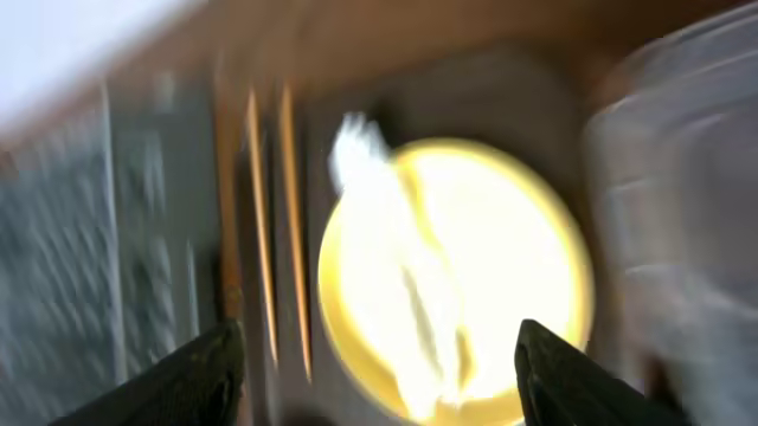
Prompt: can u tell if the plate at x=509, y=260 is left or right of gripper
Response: right

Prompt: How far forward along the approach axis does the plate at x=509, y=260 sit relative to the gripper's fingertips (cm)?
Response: 13.4

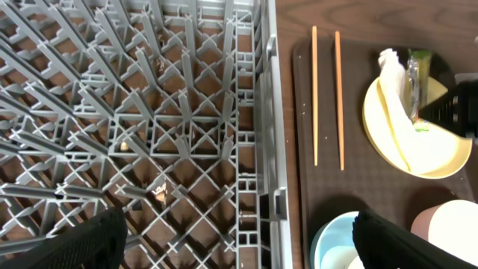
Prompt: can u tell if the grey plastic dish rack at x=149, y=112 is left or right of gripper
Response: left

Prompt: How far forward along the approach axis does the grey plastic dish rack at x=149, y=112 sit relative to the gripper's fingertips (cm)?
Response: 23.0

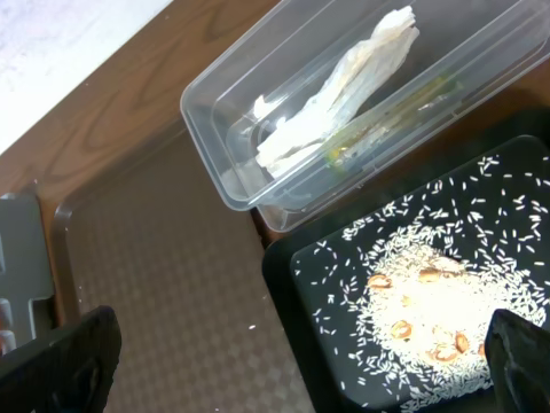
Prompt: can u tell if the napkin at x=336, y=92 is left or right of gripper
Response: right

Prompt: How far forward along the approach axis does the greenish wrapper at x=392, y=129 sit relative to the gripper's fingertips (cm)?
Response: 25.3

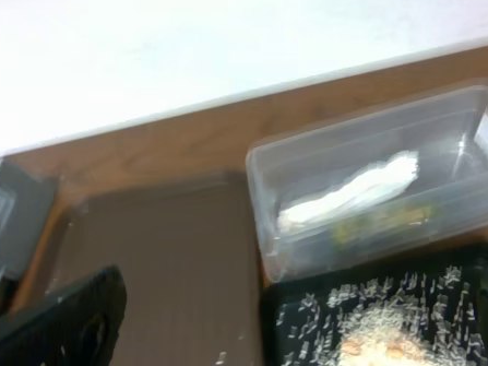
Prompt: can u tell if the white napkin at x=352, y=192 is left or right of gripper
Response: right

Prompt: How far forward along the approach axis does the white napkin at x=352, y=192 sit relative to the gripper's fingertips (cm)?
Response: 33.8

